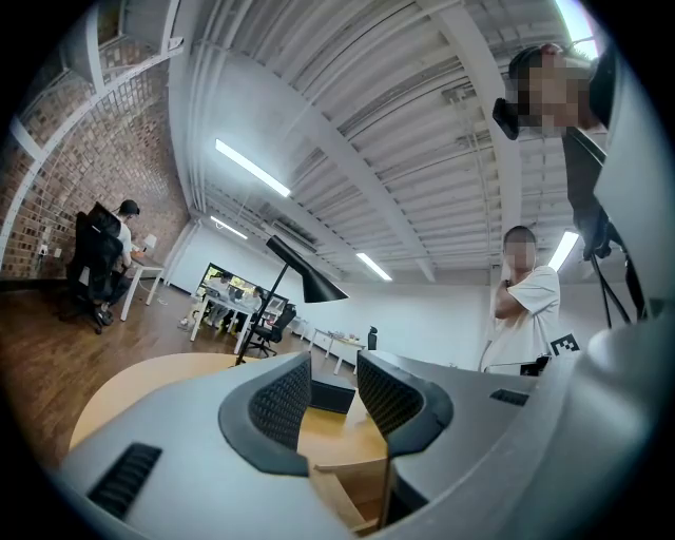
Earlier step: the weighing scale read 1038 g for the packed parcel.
Determine the distance from the spot at (x=443, y=136) to the spot at (x=331, y=397).
Answer: They're about 2.38m apart.
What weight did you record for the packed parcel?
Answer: The packed parcel weighed 1038 g.
Please report the distance between the lens and the spot at (x=297, y=168).
Answer: It's 2.33m away.
Give me the depth of the spot at (x=266, y=223).
Answer: 4.02m.
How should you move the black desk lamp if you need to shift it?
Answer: Gently, keeping it upright
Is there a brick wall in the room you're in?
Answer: Yes, there is a brick wall on the left.
is the camera less than 0.2m away from the spot at (x=331, y=397)
Yes or no?
Answer: No.
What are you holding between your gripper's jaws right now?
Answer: Nothing that can be clearly seen
